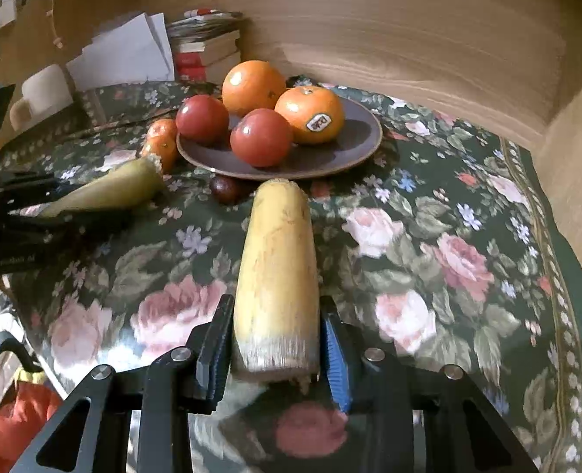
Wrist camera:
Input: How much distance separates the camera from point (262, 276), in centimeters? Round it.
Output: About 10 centimeters from the camera.
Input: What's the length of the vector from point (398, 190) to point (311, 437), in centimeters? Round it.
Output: Straight line: 18 centimeters.
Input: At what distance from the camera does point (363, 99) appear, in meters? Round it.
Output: Roughly 0.34 meters.
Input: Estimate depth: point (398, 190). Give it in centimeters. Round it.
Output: Roughly 21 centimeters.
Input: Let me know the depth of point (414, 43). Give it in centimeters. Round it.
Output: Roughly 28 centimeters.
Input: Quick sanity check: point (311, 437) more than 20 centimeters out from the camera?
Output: no
